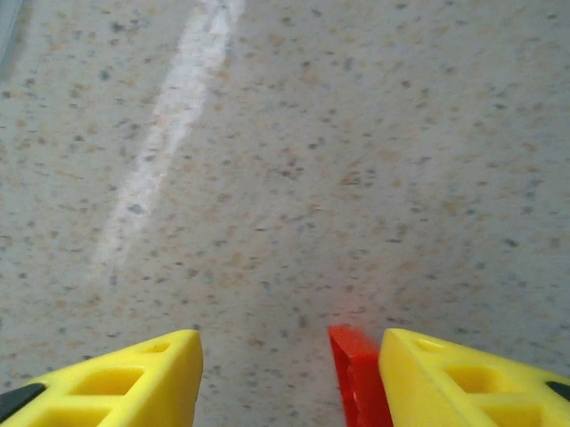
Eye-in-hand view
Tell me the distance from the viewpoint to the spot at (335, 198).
12.1cm
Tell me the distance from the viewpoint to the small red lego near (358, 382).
9.3cm
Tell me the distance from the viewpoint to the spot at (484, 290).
12.1cm
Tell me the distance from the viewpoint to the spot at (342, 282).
12.4cm
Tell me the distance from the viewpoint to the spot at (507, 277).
12.0cm
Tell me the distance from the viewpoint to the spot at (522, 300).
12.1cm
